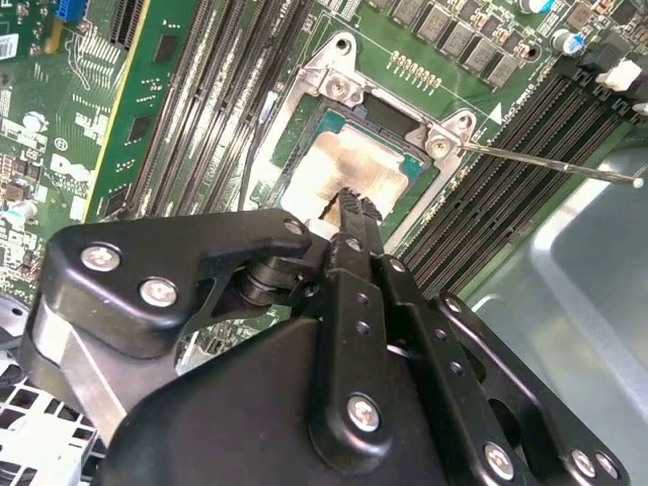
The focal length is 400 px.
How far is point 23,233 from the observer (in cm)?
18.7

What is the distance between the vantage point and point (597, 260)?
158 mm

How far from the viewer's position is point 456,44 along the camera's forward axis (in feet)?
0.454

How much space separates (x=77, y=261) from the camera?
65 millimetres

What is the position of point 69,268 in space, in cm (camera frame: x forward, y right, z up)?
(6.3, -4.0, -0.4)

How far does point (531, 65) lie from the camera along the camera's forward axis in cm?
14.7

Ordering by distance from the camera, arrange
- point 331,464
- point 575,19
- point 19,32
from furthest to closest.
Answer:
point 575,19, point 19,32, point 331,464

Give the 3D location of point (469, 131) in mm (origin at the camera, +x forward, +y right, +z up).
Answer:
(160, 59, 44)

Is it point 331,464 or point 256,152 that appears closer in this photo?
point 331,464

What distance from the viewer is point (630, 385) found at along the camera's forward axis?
127mm

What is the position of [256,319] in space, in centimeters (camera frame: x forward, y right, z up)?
(21.7, -3.5, -4.2)

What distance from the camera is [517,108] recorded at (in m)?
0.156

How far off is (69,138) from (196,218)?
0.348 feet

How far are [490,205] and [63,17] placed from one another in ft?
0.574

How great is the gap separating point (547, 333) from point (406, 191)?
8.1 centimetres

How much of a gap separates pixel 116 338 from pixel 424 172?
13.7 cm

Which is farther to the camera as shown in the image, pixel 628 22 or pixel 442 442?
pixel 628 22

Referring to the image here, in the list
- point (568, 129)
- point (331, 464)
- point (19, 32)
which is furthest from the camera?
point (568, 129)

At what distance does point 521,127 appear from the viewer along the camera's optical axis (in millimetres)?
157

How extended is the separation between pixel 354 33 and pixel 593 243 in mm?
126

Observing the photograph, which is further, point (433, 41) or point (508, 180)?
point (508, 180)

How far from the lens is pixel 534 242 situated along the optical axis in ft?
0.611

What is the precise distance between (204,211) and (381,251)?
0.085 m
